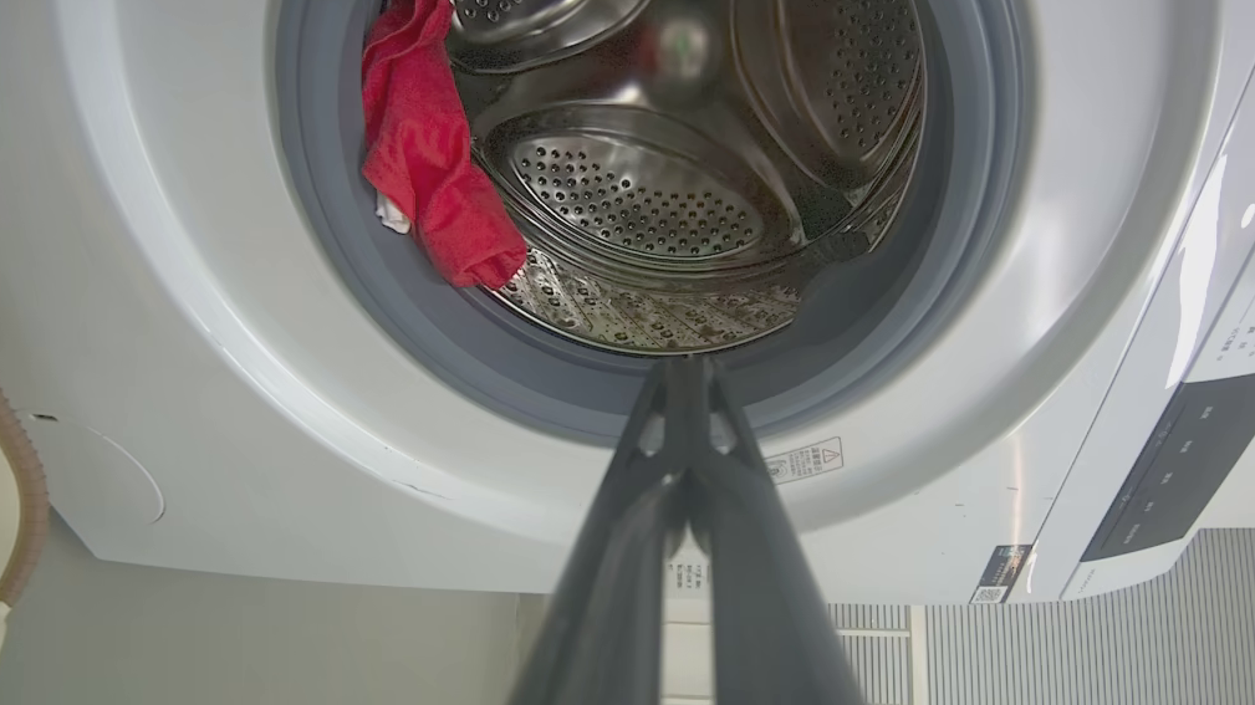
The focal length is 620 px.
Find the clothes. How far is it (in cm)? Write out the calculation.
Position in the image: (426, 147)
Edges: (385, 11), (467, 286)
Size in pixels = √((467 - 385)² + (286 - 11)²) = 287 px
Actual size ≈ 15.3 cm
Distance from the camera = focal length × actual size / size in pixels = 620 × 15.3 / 287 = 33.1 cm
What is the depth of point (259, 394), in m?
0.355
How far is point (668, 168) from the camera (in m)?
0.690
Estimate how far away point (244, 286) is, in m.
0.337
